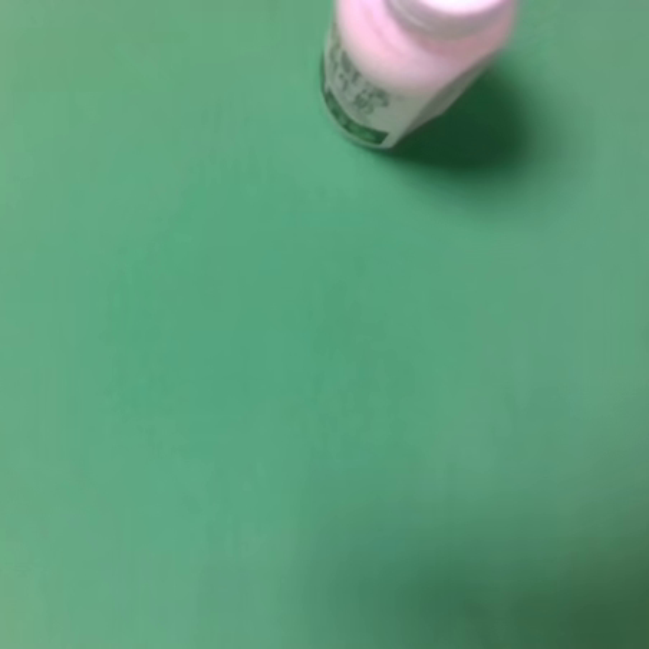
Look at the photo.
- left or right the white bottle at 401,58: right
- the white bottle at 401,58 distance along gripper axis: 0.176 m
